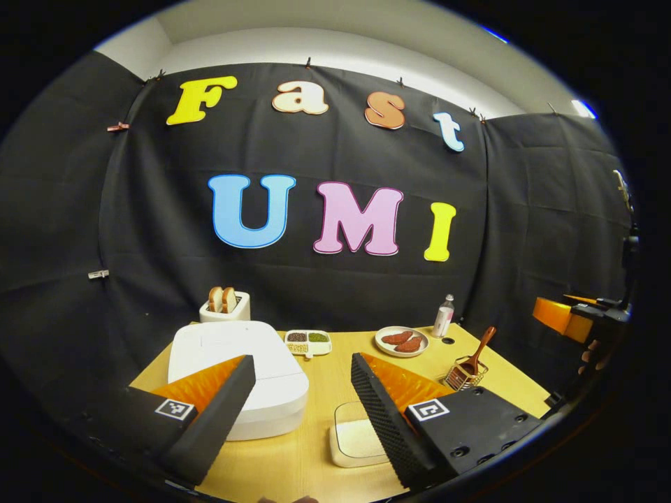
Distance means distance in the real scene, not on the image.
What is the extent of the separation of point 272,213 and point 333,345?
0.572m

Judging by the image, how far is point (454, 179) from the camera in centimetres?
89.4

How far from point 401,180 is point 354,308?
0.619 metres

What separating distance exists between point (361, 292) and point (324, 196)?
44.2cm

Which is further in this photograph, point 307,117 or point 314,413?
point 307,117

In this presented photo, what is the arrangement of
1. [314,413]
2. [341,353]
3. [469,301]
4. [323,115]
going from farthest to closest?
[469,301] → [323,115] → [341,353] → [314,413]

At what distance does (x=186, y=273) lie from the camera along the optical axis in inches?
28.02

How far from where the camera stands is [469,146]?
89.3cm

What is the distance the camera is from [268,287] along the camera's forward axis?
2.621 ft

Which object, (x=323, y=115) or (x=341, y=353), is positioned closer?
(x=341, y=353)

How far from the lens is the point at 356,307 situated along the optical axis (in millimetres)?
873

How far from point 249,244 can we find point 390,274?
0.568 m

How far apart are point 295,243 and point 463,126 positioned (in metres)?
1.144

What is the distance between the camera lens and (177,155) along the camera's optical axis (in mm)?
629

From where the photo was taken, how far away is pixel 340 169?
795 millimetres

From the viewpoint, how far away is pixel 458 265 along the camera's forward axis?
96.3cm

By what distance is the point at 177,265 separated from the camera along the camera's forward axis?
0.694m

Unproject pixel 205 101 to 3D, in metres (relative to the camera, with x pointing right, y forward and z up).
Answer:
(-0.499, 0.606, 0.725)

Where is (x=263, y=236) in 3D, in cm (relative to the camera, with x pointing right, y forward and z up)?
(-26.0, 77.4, 6.3)

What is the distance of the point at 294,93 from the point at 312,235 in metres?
0.690

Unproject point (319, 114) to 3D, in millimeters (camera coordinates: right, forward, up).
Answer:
(-38, 734, 622)

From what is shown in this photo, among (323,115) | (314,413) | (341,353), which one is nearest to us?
(314,413)

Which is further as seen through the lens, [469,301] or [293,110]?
[469,301]
